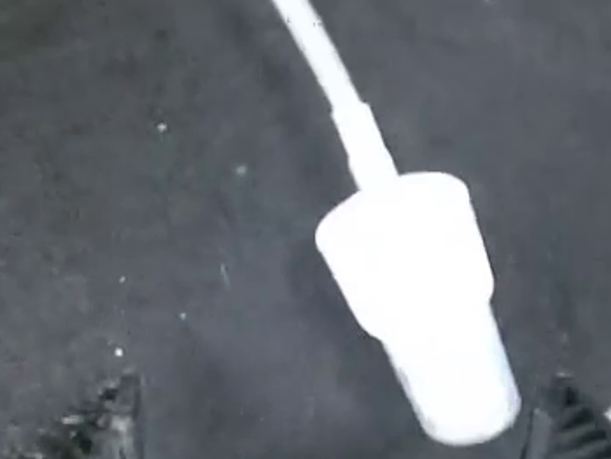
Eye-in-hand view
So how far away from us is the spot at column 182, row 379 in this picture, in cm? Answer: 14.1 cm.
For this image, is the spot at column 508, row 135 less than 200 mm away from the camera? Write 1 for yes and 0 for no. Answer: 1
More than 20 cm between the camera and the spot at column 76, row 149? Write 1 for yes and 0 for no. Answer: 0
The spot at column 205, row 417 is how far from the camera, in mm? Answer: 145 mm.
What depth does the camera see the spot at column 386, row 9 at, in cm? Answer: 12.6 cm.
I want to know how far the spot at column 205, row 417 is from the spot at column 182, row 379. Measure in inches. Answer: 0.4 in.
